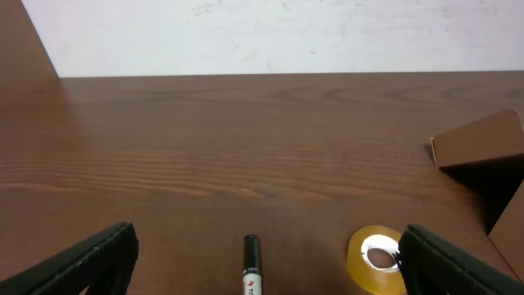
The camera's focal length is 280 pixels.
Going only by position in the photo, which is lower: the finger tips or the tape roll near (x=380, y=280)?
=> The tape roll near (x=380, y=280).
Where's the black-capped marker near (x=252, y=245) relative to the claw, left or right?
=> Left.
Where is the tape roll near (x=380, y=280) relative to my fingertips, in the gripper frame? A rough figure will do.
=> Right by 9 centimeters, then down by 12 centimeters, then forward by 8 centimeters.
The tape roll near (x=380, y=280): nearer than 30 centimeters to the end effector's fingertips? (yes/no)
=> Yes.
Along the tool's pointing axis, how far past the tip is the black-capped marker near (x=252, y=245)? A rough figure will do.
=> Around 11 centimeters.
